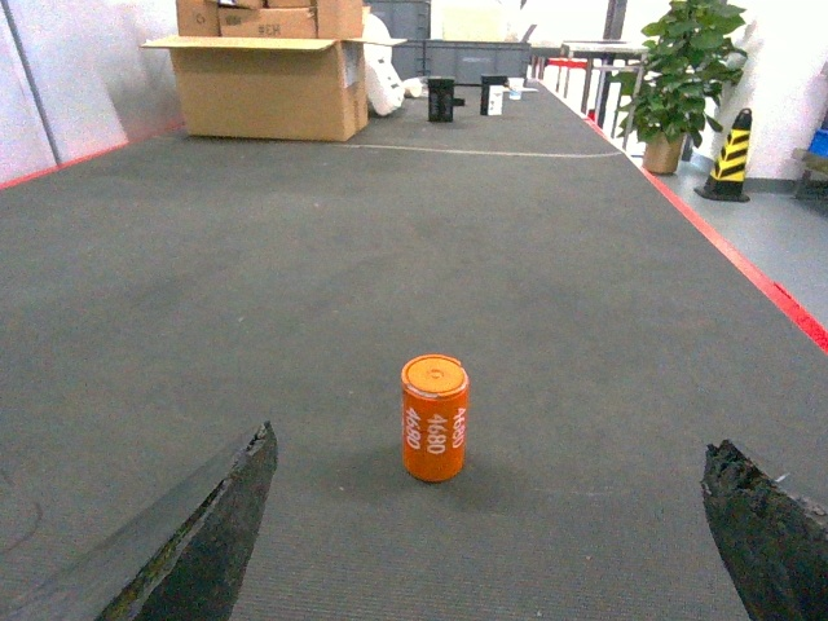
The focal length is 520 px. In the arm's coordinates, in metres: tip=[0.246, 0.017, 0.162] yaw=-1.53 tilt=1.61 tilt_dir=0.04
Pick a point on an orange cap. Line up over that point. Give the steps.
Orange cap: pixel (434, 418)
Where the gripper would land: below the image
Error right in the image ≈ -0.006 m
Error up in the image ≈ 0.189 m
Image right, in the arm's axes = (cos(yaw), sin(yaw)) = (cos(-1.53), sin(-1.53)) = (0.041, -0.999)
Image up, in the arm's axes = (-sin(yaw), cos(yaw)) = (0.999, 0.041)
Move = error right · image right + error up · image up = -0.006 · (0.041, -0.999) + 0.189 · (0.999, 0.041) = (0.189, 0.014) m
Target = tip + move = (0.246, 0.017) + (0.189, 0.014) = (0.435, 0.031) m
Distance to move = √(0.189² + 0.014²) = 0.190 m
Lined up before the move (within 0.02 m)? 0.190 ≥ 0.02, so no
